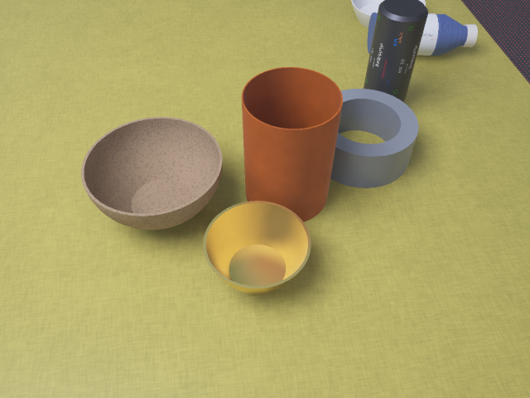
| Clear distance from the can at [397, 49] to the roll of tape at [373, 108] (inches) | 0.5 |
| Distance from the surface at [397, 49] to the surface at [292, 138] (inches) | 8.2 |
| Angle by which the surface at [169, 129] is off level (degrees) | 77 |
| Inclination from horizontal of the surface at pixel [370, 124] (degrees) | 90 |
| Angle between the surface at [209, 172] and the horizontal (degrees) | 57 |
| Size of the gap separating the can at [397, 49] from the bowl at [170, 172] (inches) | 8.4 |
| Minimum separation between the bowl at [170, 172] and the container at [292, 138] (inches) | 0.8 |
